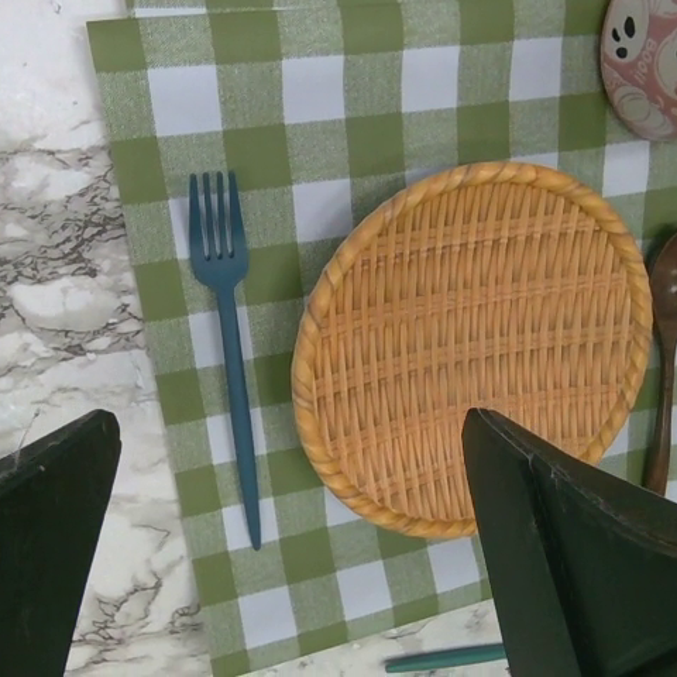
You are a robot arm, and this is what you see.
With 12 o'clock as straight ahead, which is closer to the direction of the fork at (219, 254) for a viewer at the camera looking where it looks: 9 o'clock or 3 o'clock? Answer: 9 o'clock
If I want to set a napkin beside the brown wooden spoon at (676, 268) on the side facing the fork at (219, 254), which side of the brown wooden spoon at (676, 268) is that in the image, right or left? Answer: left
Which side of the brown wooden spoon at (676, 268) is its far side from the gripper, right or left, as the camera sees it? Answer: right
